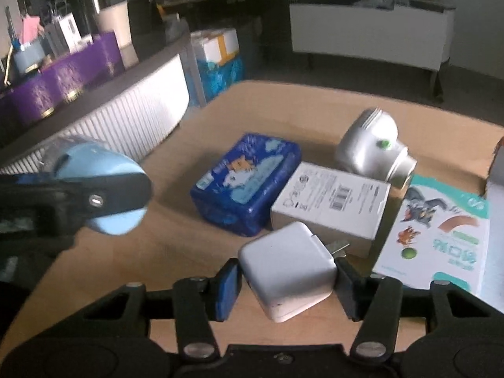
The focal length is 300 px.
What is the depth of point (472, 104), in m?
1.044
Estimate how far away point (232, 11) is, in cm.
115.7
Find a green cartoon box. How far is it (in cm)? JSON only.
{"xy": [439, 230], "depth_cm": 16.8}
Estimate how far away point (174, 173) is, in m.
0.274
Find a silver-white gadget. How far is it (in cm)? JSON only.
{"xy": [374, 149], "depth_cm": 21.6}
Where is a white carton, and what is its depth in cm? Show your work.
Position in the image: (332, 202)
Edges: (281, 191), (380, 221)
Size in the image = √((380 − 281)² + (221 − 191)²) = 103 px
Actual size ≈ 7.2 cm
Distance from the camera = focal length × actual size / size in the image = 300 × 7.2 / 103 = 21.0 cm
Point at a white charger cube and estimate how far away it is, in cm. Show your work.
Position in the image: (288, 271)
Edges: (252, 290), (327, 249)
Size in the image = √((327 − 252)² + (290 − 249)²) = 85 px
Actual size ≈ 3.7 cm
Distance from the camera = focal length × actual size / size in the image = 300 × 3.7 / 85 = 13.1 cm
